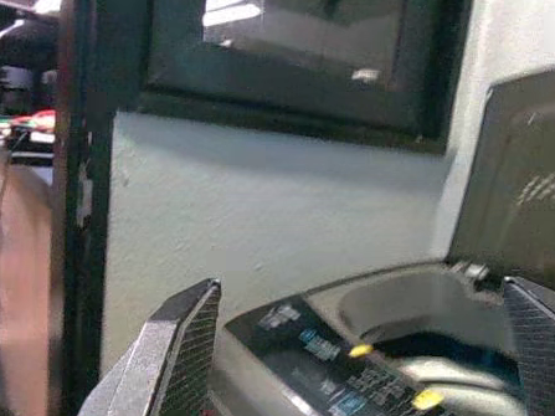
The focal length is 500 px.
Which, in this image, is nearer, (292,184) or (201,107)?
(201,107)

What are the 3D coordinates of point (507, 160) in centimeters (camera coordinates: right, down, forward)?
(31.0, -6.3, 67.3)

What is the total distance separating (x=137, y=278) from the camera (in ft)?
2.11

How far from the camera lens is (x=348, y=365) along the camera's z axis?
1.374 feet

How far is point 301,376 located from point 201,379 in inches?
13.49

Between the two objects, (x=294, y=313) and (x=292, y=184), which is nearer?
(x=294, y=313)

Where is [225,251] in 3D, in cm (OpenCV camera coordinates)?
(-7.0, 6.0, 69.5)

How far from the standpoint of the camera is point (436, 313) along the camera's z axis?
66.6 centimetres

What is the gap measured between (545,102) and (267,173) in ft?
1.22

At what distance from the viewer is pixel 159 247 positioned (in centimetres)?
64.8

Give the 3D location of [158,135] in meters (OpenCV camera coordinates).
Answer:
(-0.142, -0.085, 0.619)

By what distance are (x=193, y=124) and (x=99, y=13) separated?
6.18 inches

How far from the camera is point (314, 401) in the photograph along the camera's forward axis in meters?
0.39

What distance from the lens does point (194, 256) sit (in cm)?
67.4

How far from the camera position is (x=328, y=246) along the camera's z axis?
0.79 meters

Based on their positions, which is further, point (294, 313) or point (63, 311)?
point (63, 311)

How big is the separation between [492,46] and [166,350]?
2.808 feet

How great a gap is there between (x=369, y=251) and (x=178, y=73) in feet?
1.36

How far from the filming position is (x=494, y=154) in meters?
0.68

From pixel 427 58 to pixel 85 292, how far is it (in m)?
0.63

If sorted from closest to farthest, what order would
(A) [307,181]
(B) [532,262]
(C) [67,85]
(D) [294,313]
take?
(D) [294,313] → (C) [67,85] → (B) [532,262] → (A) [307,181]

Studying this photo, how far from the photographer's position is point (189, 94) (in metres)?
0.63

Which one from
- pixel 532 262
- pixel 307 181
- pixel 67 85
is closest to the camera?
pixel 67 85
